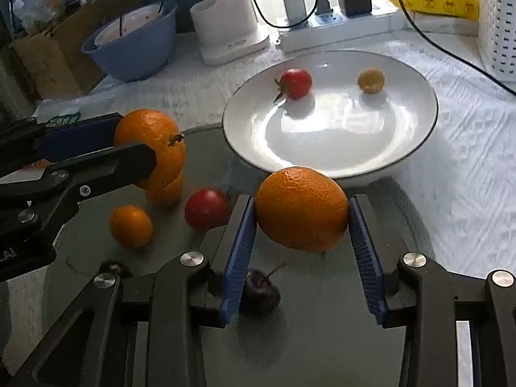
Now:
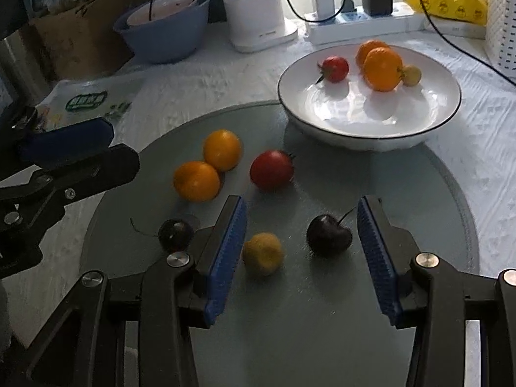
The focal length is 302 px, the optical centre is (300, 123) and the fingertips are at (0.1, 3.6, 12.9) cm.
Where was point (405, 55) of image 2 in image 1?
[377, 62]
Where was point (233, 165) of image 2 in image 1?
[176, 201]
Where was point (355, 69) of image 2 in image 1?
[320, 81]
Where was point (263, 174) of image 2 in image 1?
[196, 216]
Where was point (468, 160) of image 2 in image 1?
[444, 195]
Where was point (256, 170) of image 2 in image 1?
[189, 211]
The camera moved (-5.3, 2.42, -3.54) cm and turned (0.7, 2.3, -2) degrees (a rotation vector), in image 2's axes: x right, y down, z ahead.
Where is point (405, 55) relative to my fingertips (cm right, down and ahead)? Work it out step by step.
In image 1: (377, 62)
Lens distortion: too large to triangulate
Depth ~ 32.6 cm
Right of the camera ~ 12.1 cm
Down from the camera ~ -7.8 cm
From the fingertips = (right, down, depth) - fingertips = (12.1, -7.8, 32.6) - (0.1, 3.6, 12.9) = (12.0, -11.4, 19.7) cm
Would closing now pinch that exact spot? no
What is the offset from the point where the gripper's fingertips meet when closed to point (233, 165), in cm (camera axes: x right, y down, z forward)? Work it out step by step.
In image 1: (176, 201)
Lens distortion: too large to triangulate
Depth ~ 24.6 cm
Right of the camera ~ -5.6 cm
Down from the camera ~ 3.5 cm
From the fingertips = (right, down, depth) - fingertips = (-5.6, 3.5, 24.6) - (0.1, 3.6, 12.9) = (-5.7, -0.1, 11.7) cm
Would closing now pinch that exact spot? no
